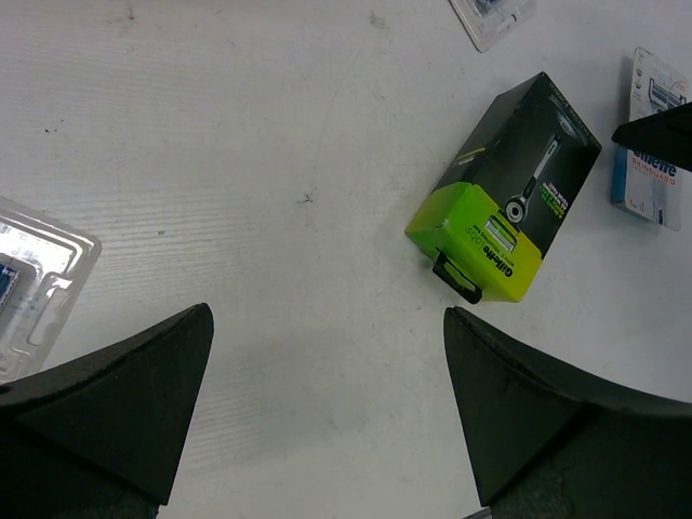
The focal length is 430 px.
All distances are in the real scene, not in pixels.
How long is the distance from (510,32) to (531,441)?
45.9cm

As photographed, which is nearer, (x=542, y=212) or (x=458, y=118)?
(x=542, y=212)

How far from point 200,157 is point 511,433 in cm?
27.1

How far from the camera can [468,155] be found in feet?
1.188

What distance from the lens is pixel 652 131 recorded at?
12.41 inches

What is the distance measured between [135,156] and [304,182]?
11.8cm

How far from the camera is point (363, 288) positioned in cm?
34.4

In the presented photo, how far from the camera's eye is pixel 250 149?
312mm

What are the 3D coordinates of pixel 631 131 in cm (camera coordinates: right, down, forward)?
(22.2, -10.2, 32.3)

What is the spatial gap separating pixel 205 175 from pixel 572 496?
0.284m

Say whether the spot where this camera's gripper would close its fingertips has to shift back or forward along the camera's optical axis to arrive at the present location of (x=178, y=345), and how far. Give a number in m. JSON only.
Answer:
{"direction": "back", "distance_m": 0.029}

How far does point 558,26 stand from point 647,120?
20.7 centimetres

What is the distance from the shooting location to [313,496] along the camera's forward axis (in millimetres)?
318

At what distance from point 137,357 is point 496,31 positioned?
1.489 feet

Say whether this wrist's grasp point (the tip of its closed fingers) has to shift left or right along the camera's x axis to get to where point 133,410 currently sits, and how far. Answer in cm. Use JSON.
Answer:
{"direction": "left", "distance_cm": 4.2}

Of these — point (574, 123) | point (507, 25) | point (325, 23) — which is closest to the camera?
point (325, 23)

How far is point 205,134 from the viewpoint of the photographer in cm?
29.9

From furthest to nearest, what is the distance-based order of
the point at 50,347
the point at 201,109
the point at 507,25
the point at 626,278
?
the point at 626,278, the point at 507,25, the point at 201,109, the point at 50,347

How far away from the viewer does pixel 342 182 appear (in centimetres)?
34.1

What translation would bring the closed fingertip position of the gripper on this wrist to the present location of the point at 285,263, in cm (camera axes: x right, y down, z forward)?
(-3.8, -1.8, 16.9)

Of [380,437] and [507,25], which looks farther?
[507,25]

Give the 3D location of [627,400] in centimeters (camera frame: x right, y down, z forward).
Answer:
(4.7, 2.3, 6.9)

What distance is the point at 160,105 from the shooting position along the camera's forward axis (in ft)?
0.943

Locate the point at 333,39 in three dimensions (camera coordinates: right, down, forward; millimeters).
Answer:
(-8, -183, 344)

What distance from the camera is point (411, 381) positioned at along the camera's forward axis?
1.176 feet

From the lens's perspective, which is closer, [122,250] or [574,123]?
[122,250]

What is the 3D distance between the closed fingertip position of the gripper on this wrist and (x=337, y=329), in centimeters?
18.7
